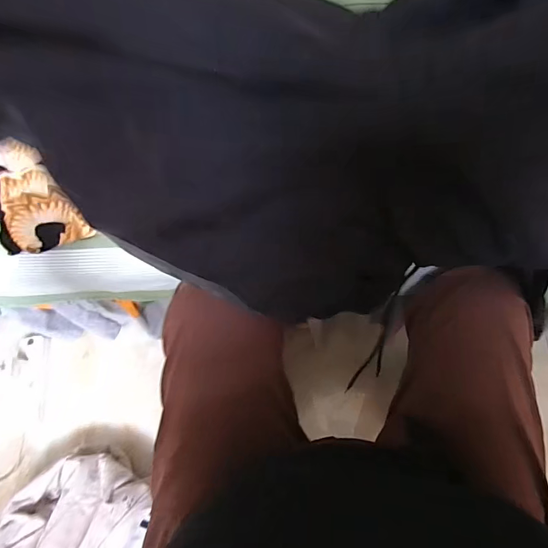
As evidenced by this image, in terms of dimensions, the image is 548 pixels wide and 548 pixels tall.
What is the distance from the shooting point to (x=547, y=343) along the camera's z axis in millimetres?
779

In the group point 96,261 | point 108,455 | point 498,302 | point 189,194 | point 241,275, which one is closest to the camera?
point 189,194

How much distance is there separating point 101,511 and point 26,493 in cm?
16.8

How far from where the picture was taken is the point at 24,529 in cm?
70.5

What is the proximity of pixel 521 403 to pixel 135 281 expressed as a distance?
0.55 metres

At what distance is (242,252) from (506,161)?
196 mm

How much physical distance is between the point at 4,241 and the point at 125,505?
46.3cm

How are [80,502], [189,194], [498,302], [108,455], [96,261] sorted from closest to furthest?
[189,194]
[498,302]
[96,261]
[80,502]
[108,455]

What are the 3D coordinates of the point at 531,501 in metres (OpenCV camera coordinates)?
(0.250, 0.218, 0.350)

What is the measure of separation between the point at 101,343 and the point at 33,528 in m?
0.34

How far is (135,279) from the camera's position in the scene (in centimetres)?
61.7

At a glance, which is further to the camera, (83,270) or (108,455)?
(108,455)

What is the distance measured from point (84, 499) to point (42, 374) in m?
0.31

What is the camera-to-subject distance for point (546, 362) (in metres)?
0.78

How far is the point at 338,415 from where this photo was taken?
31.41 inches

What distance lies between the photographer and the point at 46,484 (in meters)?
0.76

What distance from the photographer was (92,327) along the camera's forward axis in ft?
2.65

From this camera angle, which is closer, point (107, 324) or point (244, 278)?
point (244, 278)

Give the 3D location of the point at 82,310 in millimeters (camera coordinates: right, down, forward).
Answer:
(-348, 60, 741)

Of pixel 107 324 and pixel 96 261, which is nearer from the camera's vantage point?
pixel 96 261

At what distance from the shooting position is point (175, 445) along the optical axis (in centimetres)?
42.4

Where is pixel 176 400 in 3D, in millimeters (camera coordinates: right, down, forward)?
(-102, 133, 430)

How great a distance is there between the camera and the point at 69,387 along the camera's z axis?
89.2 centimetres
